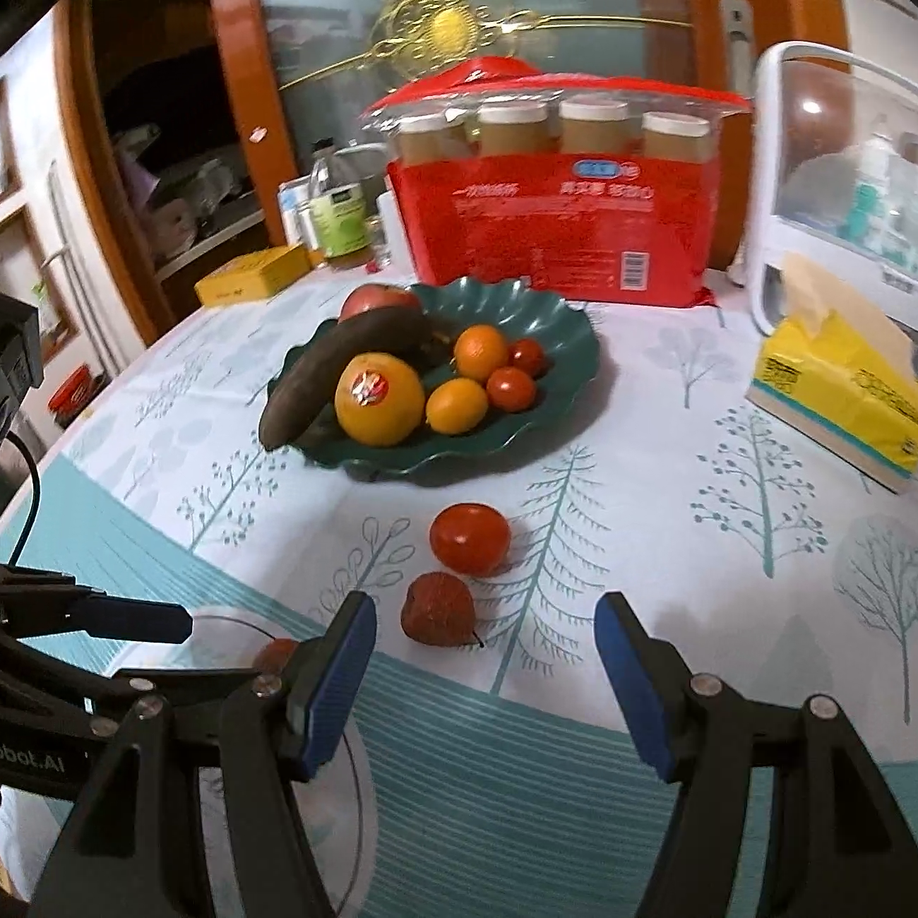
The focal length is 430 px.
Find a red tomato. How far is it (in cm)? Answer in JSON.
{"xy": [469, 537], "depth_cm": 18.6}
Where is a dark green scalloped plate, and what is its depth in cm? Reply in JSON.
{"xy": [520, 311], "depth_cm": 34.2}
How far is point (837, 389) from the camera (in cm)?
19.7
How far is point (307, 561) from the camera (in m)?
0.216
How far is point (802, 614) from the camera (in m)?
0.160
